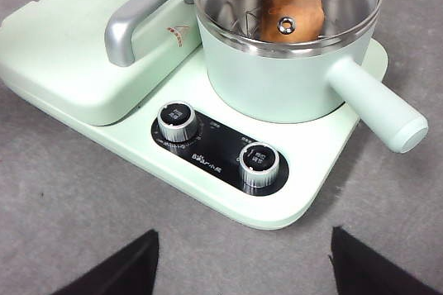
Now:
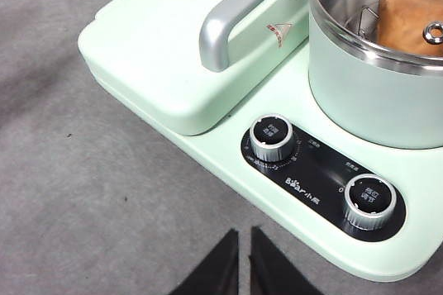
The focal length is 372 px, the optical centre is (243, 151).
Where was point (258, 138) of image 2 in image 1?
[165, 121]
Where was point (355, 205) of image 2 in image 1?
[249, 167]
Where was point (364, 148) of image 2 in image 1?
[256, 125]
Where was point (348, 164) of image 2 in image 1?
[243, 138]
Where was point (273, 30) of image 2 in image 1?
[172, 31]
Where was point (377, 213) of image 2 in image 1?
[265, 170]
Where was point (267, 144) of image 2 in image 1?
[173, 125]
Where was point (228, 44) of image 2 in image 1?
[132, 42]
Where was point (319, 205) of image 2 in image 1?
[221, 173]
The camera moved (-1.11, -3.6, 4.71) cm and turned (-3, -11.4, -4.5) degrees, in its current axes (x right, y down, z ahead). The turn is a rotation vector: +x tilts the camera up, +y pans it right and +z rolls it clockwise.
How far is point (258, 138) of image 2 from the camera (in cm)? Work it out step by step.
In image 1: (165, 121)
Lens distortion: small
Corrected for the turn = (165, 121) rotated by (3, 11.4, 4.5) degrees = (243, 99)
Shift in y = 99 − 138 = -39 px
Pixels from centre = 99 − 151 = -52 px
Depth = (focal length × move down − pixels from centre × move ahead) ÷ shift = (372 × (-3.6) − (-52) × 4.71) ÷ (-39) = (-1339.2 − (-244.92)) ÷ (-39) = -1094.28 ÷ (-39) = 28.1 cm
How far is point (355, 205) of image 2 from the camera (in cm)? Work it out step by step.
In image 1: (249, 167)
Lens distortion: small
Corrected for the turn = (249, 167) rotated by (3, 11.4, 4.5) degrees = (324, 151)
Shift in y = 151 − 205 = -54 px
Pixels from centre = 151 − 151 = 0 px
Depth = (focal length × move down − pixels from centre × move ahead) ÷ shift = (372 × (-3.6) − 0 × 4.71) ÷ (-54) = (-1339.2 − 0) ÷ (-54) = -1339.2 ÷ (-54) = 24.8 cm
